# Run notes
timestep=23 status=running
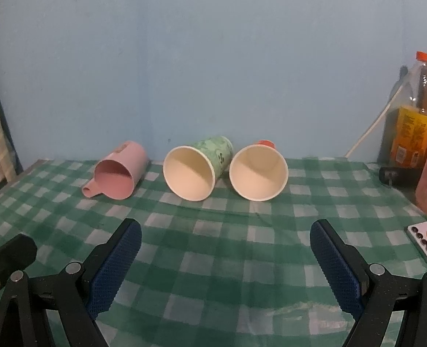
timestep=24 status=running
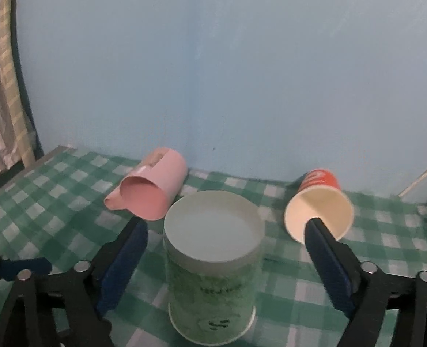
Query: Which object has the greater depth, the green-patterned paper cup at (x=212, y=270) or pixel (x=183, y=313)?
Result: Pixel (x=183, y=313)
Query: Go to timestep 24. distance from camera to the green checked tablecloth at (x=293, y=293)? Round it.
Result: 8 inches
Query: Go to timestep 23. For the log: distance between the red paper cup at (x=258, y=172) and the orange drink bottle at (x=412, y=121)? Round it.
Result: 13 inches
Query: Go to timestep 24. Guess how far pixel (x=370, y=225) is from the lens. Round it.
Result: 12 inches
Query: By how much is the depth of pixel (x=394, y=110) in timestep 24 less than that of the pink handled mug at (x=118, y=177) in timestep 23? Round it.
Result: 5 inches
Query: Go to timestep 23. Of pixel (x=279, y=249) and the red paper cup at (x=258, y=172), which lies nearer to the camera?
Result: Pixel (x=279, y=249)
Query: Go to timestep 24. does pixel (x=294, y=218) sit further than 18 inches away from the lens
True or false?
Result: False
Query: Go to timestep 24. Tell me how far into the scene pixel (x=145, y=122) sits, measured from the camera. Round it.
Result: 16 inches
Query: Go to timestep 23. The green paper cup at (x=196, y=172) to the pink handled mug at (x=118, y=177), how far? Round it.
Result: 6 inches
